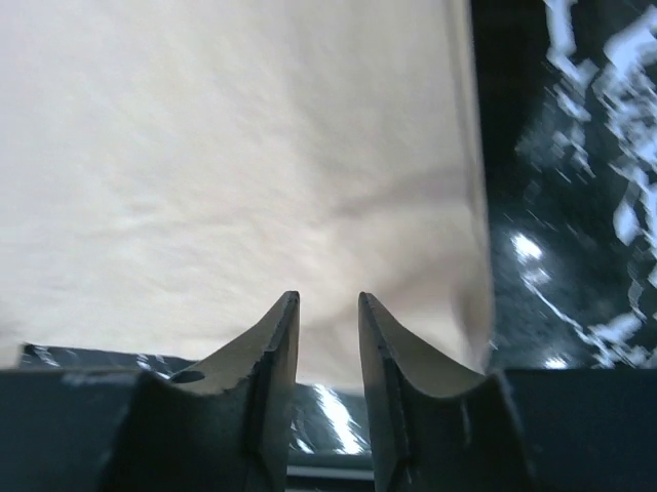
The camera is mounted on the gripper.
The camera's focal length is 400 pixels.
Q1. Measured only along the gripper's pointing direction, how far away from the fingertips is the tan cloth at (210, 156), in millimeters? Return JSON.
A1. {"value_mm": 98}

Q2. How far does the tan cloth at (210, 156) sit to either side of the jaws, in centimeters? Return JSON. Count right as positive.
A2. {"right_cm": -6.4}

